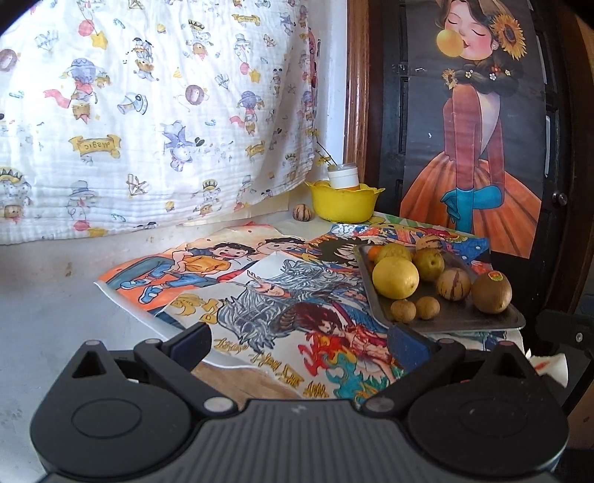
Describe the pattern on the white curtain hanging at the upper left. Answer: Small cartoon characters and scattered motifs
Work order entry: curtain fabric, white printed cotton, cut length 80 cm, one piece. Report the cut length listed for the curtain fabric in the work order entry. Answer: The listed cut length is 80 cm.
Checking: how far is the sticker at column 496, row 276 from my camera right now in centimetres? Just the number. Answer: 28.1
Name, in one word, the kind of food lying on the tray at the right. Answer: Fruit
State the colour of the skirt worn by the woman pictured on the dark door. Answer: The skirt is orange.
